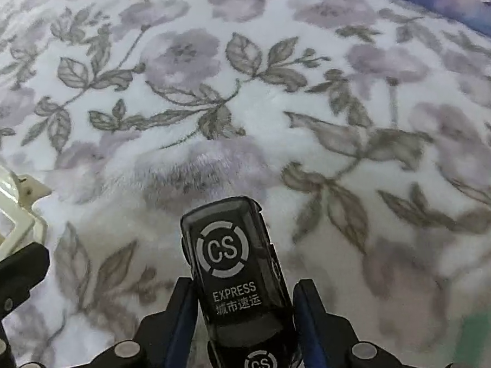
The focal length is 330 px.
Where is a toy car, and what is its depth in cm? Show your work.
Location: (238, 295)
Opposite edges: (199, 303), (285, 282)
Size in the image = √((285 - 199)² + (303 - 282)²) = 89 px
Actual size ≈ 2.9 cm
Depth = focal length · actual size / size in the image = 330 · 2.9 / 89 = 10.8 cm
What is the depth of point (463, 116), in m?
0.198
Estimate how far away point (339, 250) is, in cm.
17.1
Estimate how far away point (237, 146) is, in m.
0.194
